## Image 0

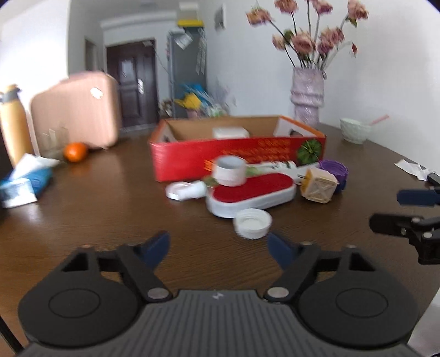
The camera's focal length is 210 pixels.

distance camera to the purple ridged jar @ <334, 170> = 298 mm
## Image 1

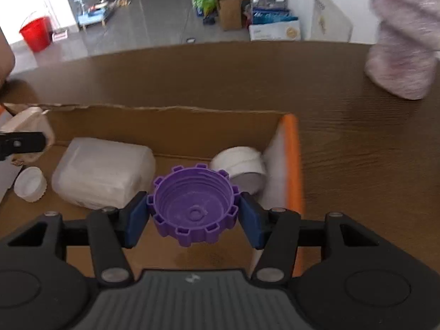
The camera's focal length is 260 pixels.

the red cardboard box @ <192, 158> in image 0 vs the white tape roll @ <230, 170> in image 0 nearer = the white tape roll
